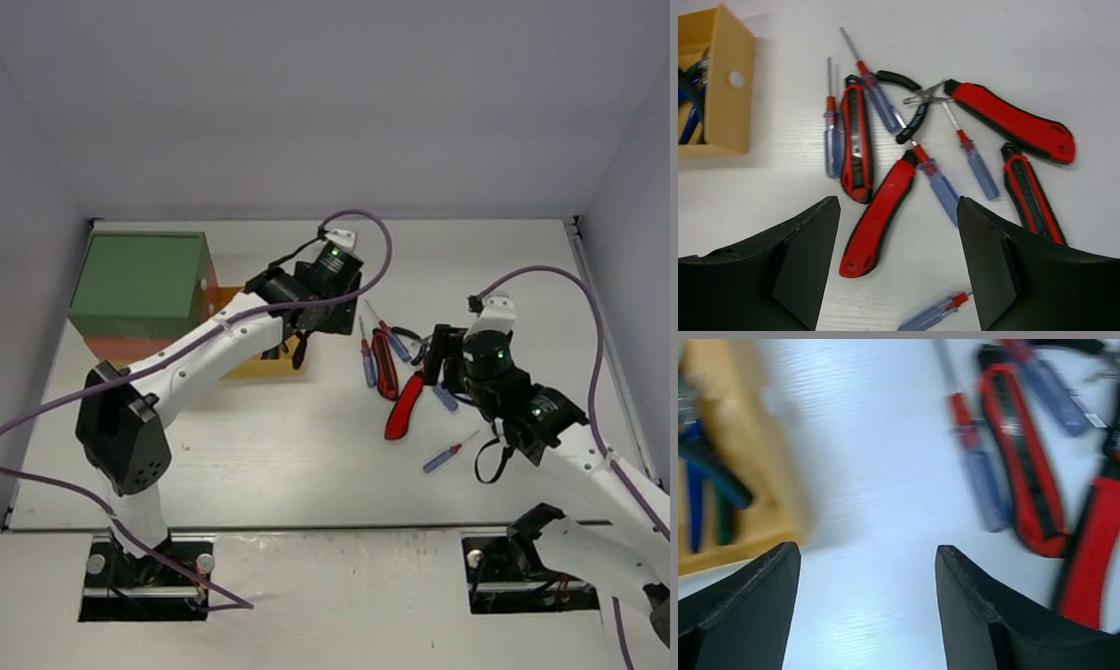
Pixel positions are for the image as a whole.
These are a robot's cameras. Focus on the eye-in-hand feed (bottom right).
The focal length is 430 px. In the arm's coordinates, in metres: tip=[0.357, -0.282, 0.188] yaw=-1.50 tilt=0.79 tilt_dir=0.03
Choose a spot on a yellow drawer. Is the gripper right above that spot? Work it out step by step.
Yellow drawer: pixel (761, 444)
Going straight down, the gripper lands at: (864, 505)
Error right in the image ≈ -0.059 m
Error up in the image ≈ 0.041 m
Image right, in the arm's axes = (cos(yaw), sin(yaw)) = (cos(-1.50), sin(-1.50)) = (0.071, -0.997)
Image up, in the arm's axes = (-sin(yaw), cos(yaw)) = (0.997, 0.071)
Move = error right · image right + error up · image up = -0.059 · (0.071, -0.997) + 0.041 · (0.997, 0.071) = (0.037, 0.062) m
Goal = tip + move = (0.357, -0.282) + (0.037, 0.062) = (0.394, -0.220) m
Distance to move = √(0.037² + 0.062²) = 0.072 m
Lined up (within 0.02 m)? 0.072 ≥ 0.02, so no
